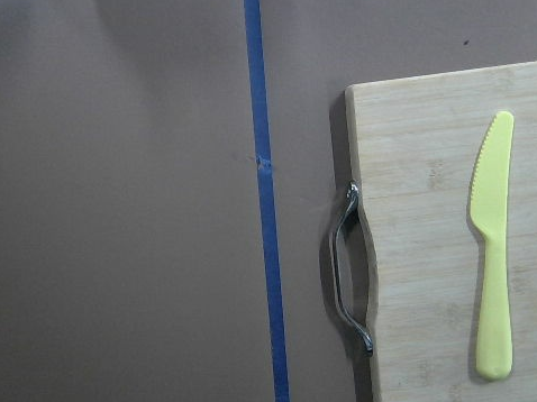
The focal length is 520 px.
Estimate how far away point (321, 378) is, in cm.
35.5
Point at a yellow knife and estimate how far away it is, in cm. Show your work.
Location: (492, 244)
Edges: (490, 380), (491, 121)
Apparent span = √((491 − 490)² + (380 − 121)²) = 259 px
Real span ≈ 16.6 cm
Distance = focal length × real span / apparent span = 520 × 16.6 / 259 = 33.3 cm
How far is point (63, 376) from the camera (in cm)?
35.5
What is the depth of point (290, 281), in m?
0.349
